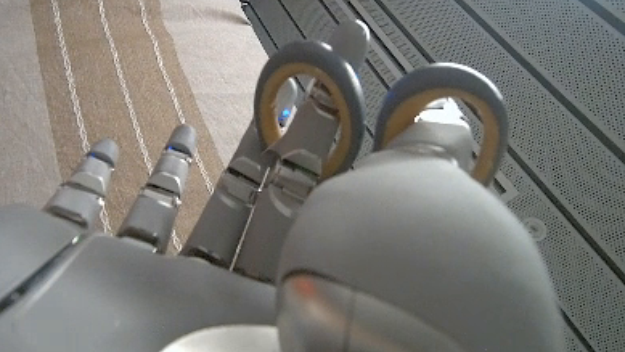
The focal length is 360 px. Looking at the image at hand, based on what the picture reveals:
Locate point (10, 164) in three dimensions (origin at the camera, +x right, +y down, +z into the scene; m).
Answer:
(-0.541, -0.018, 0.556)

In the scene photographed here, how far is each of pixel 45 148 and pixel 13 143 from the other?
0.054 metres

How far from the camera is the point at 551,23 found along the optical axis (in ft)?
3.980

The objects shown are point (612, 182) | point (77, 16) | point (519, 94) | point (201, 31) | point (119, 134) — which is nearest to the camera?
point (119, 134)

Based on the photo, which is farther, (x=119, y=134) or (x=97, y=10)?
(x=97, y=10)

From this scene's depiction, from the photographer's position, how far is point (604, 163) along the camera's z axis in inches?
46.60

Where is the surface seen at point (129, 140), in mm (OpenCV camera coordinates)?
(-389, -69, 699)

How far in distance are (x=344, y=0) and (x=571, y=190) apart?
1.152m

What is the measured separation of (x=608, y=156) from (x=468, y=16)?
58.5cm

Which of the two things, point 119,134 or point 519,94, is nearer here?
point 119,134

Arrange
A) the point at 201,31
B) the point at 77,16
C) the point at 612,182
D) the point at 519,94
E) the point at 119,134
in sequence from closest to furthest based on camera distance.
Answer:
the point at 119,134 < the point at 77,16 < the point at 201,31 < the point at 612,182 < the point at 519,94

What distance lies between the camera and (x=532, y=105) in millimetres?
1283

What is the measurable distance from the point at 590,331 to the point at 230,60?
4.382ft

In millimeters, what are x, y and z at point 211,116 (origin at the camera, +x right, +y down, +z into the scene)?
(-253, -136, 849)

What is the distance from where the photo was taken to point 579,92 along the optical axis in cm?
119.7

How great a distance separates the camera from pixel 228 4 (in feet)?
3.779

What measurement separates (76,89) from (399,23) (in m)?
1.298

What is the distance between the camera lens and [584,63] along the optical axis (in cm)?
117.5

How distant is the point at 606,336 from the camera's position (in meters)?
1.247

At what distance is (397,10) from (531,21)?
49.7cm

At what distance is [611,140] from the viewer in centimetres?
116.3

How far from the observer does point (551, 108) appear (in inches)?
49.25

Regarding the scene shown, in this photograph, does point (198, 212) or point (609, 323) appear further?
point (609, 323)
